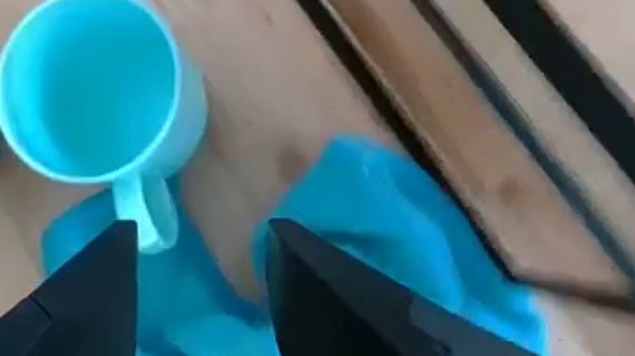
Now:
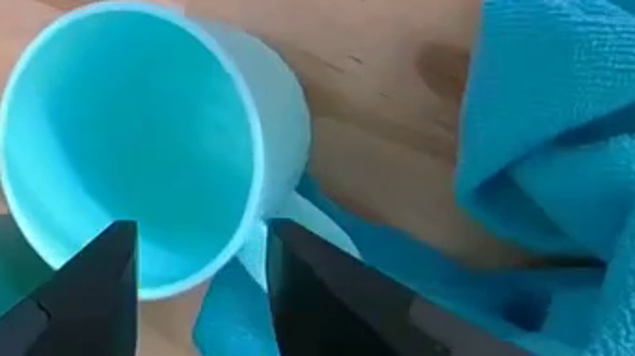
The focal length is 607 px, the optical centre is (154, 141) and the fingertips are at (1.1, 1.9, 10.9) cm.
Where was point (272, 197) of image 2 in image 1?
[150, 170]
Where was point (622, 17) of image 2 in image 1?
[389, 186]
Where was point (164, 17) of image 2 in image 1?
[163, 31]
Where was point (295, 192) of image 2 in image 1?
[164, 180]
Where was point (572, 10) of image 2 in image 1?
[371, 168]
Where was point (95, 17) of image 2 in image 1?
[122, 2]
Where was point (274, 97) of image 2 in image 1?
[188, 117]
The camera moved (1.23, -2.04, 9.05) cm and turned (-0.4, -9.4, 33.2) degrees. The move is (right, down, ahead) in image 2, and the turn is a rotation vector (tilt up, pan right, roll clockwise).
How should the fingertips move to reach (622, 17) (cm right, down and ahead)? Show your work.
Same point in image 1: (389, 186)
Lens distortion: small
Corrected for the turn = (389, 186) rotated by (0.4, 9.4, -33.2) degrees = (490, 9)
Shift in x = 490 - 622 = -132 px
Pixels from centre = 490 - 154 = 336 px
Depth = (focal length · move right - pixels from centre · move ahead) / shift = (607 · 1.23 - 336 · 9.05) / (-132) = (746.61 - 3040.8) / (-132) = -2294.19 / (-132) = 17.4 cm
Right of the camera ≈ 13.6 cm
Down from the camera ≈ -3.6 cm
From the fingertips = (right, down, depth) - fingertips = (13.6, -3.6, 17.4) - (1.1, 1.9, 10.9) = (12.5, -5.5, 6.5) cm
Would the fingertips close on that exact spot? no
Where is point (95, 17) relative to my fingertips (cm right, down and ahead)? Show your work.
Same point in image 1: (122, 2)
Lens distortion: small
Corrected for the turn = (122, 2) rotated by (0.4, 9.4, -33.2) degrees = (144, 11)
Shift in x = 144 - 95 = 49 px
Pixels from centre = 144 - 154 = -10 px
Depth = (focal length · move right - pixels from centre · move ahead) / shift = (607 · 1.23 - (-10) · 9.05) / 49 = (746.61 - (-90.5)) / 49 = 837.11 / 49 = 17.1 cm
Right of the camera = (x - centre x) · depth / focal length = (95 - 154) · 17.1 / 607 = -1.7 cm
Down from the camera = (y - centre y) · depth / focal length = (17 - 141) · 17.1 / 607 = -3.5 cm
From the fingertips = (right, down, depth) - fingertips = (-1.7, -3.5, 17.1) - (1.1, 1.9, 10.9) = (-2.8, -5.4, 6.2) cm
Would the fingertips close on that exact spot? no
